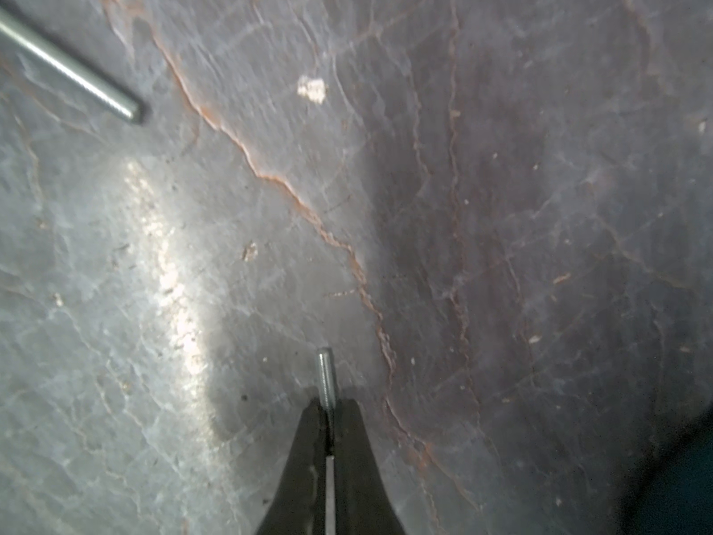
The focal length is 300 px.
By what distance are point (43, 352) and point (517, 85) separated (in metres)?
0.16

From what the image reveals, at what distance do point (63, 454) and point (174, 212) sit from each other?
79 millimetres

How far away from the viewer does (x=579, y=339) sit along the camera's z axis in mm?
120

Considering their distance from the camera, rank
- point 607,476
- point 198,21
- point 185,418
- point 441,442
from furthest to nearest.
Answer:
point 607,476, point 441,442, point 185,418, point 198,21

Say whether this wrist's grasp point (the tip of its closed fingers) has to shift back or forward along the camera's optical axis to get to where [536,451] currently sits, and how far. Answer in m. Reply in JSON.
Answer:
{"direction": "forward", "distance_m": 0.031}

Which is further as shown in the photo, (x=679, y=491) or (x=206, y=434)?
(x=679, y=491)

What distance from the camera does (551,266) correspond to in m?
0.11

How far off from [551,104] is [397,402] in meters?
0.10

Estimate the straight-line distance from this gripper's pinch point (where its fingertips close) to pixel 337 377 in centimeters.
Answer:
1.5

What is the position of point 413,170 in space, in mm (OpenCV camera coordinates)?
(17, -28, 93)

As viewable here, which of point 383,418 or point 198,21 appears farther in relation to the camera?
point 383,418

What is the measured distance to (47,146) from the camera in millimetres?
69

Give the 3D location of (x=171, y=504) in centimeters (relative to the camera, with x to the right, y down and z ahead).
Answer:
(-6.2, 7.4, 9.7)

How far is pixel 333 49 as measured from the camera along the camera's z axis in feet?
0.26

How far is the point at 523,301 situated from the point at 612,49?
0.258ft

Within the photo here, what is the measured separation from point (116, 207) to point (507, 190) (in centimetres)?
11.7

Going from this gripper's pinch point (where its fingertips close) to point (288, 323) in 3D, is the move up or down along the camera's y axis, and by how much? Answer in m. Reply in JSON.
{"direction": "up", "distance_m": 0.032}

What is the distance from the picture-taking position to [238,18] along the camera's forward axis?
0.07 metres

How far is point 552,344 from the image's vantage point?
118mm

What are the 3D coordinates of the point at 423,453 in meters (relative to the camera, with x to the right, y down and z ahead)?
(0.024, 0.064, 0.115)

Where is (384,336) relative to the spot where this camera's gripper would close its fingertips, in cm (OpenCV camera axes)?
(1.7, -2.7, 0.6)

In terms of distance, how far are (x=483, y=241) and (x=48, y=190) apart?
128 mm

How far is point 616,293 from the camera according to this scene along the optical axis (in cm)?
12.0

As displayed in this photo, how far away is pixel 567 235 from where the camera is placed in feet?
0.36

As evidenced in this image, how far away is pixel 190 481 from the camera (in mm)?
97

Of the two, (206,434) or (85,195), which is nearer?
(85,195)

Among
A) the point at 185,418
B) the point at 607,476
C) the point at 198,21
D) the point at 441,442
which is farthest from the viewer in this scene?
the point at 607,476
